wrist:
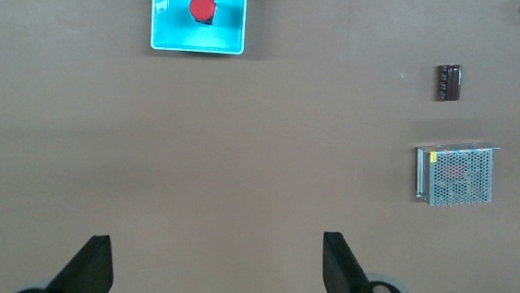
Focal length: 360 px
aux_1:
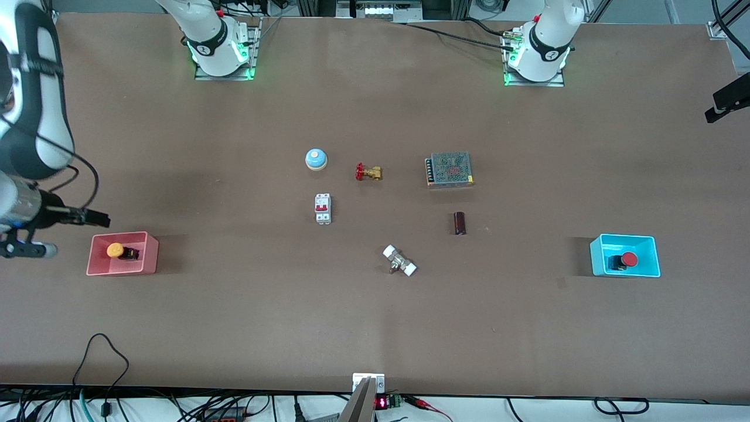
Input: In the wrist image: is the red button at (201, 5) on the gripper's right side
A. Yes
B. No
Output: B.
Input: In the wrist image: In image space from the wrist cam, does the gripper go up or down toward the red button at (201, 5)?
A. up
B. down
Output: A.
